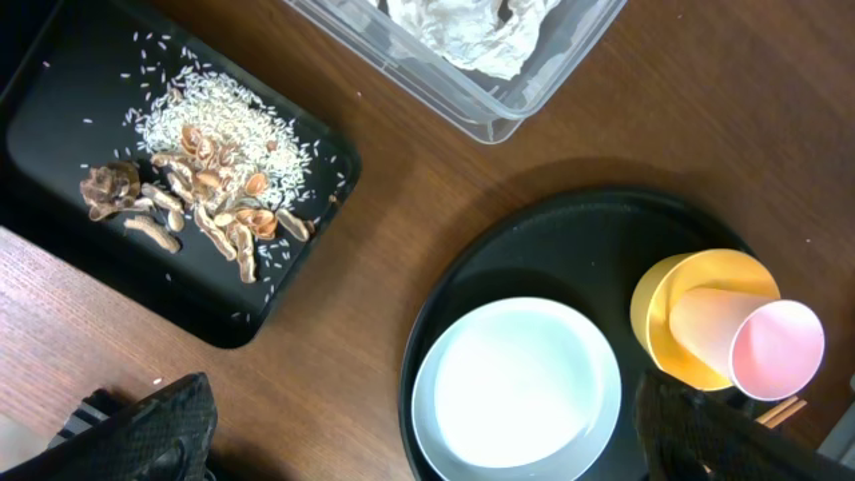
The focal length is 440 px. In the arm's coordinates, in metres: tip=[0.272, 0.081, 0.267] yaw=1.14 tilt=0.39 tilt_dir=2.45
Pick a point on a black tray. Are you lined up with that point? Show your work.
Black tray: pixel (67, 92)
Where the gripper would land: (394, 254)
Gap right in the image ≈ -0.250 m
Gap up in the image ≈ 0.126 m
Image right, in the arm's axes = (cos(yaw), sin(yaw)) = (cos(1.14), sin(1.14)) = (0.418, 0.909)
Image up, in the arm's axes = (-sin(yaw), cos(yaw)) = (-0.909, 0.418)
Move = gap right * image right + gap up * image up = -0.250 * (0.418, 0.909) + 0.126 * (-0.909, 0.418) = (-0.219, -0.175) m
Target = tip + move = (0.272, 0.081) + (-0.219, -0.175) = (0.053, -0.094) m
Distance to move = sqrt((-0.219)^2 + (-0.175)^2) = 0.280 m
Lined up (within 0.02 m)? 0.280 >= 0.02, so no
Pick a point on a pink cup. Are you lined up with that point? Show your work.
Pink cup: pixel (752, 334)
Where the gripper would land: (394, 254)
Gap right in the image ≈ 0.261 m
Gap up in the image ≈ -0.052 m
Image right, in the arm's axes = (cos(yaw), sin(yaw)) = (cos(1.14), sin(1.14)) = (0.418, 0.909)
Image up, in the arm's axes = (-sin(yaw), cos(yaw)) = (-0.909, 0.418)
Move = gap right * image right + gap up * image up = 0.261 * (0.418, 0.909) + (-0.052) * (-0.909, 0.418) = (0.156, 0.216) m
Target = tip + move = (0.272, 0.081) + (0.156, 0.216) = (0.428, 0.297) m
Distance to move = sqrt(0.156^2 + 0.216^2) = 0.266 m
Lined up (within 0.02 m)? 0.266 >= 0.02, so no
